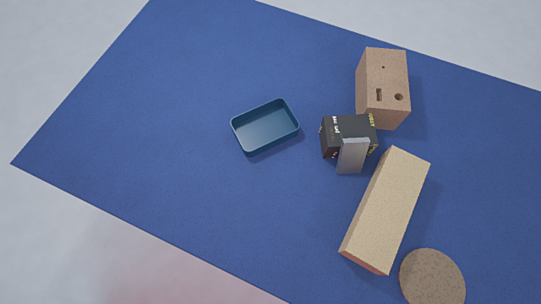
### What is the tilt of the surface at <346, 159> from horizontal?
67 degrees

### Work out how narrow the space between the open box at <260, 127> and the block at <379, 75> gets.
107mm

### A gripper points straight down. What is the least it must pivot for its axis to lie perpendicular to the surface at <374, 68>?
0 degrees

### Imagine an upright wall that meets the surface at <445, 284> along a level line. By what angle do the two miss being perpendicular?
0 degrees

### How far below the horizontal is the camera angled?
68 degrees

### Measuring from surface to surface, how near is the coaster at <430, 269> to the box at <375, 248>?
26mm

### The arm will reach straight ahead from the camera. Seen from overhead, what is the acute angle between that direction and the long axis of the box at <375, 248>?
30 degrees

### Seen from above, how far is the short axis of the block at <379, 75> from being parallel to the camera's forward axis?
84 degrees

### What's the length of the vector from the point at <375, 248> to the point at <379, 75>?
281mm

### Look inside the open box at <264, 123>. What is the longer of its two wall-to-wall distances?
105mm

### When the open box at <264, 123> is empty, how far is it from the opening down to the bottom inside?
26mm

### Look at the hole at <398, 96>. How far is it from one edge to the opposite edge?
15mm

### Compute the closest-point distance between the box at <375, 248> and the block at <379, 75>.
52mm

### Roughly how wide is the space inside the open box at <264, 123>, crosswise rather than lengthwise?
70mm

